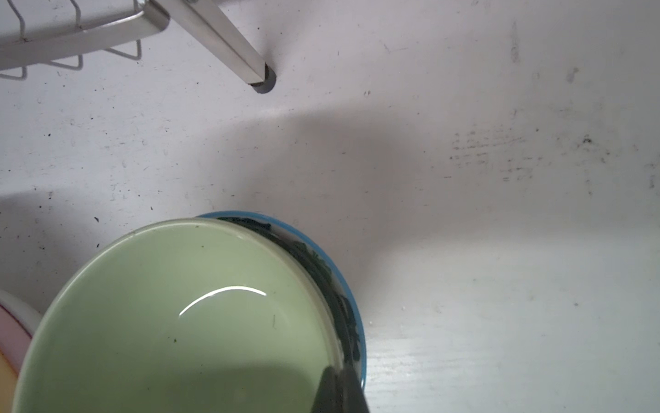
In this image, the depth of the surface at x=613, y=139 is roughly 15.8 cm.
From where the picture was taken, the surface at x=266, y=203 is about 19.5 cm away.
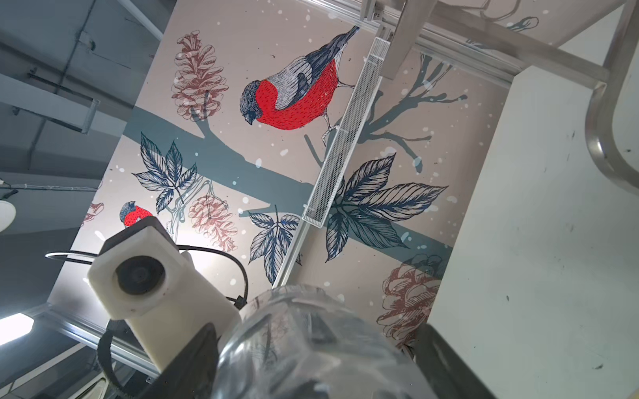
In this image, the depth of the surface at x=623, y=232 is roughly 30.9 cm.
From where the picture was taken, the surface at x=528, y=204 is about 46.5 cm away.
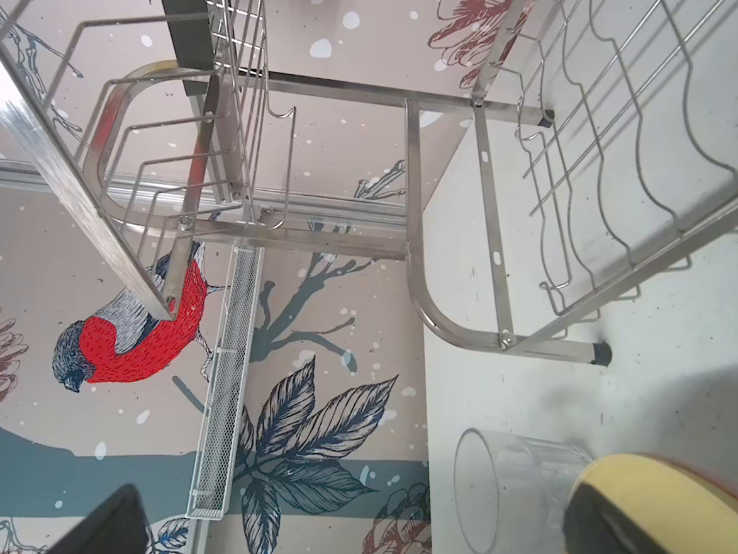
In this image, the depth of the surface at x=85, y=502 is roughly 66.7 cm.
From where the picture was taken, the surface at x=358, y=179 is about 84.5 cm away.
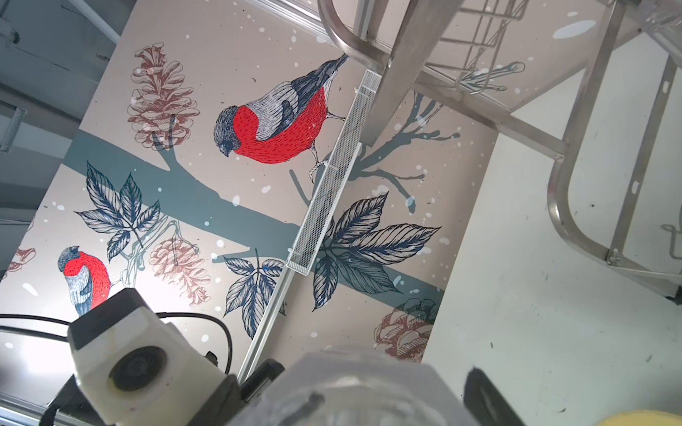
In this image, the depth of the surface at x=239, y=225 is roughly 73.9 cm.
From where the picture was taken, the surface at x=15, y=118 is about 194.6 cm away.
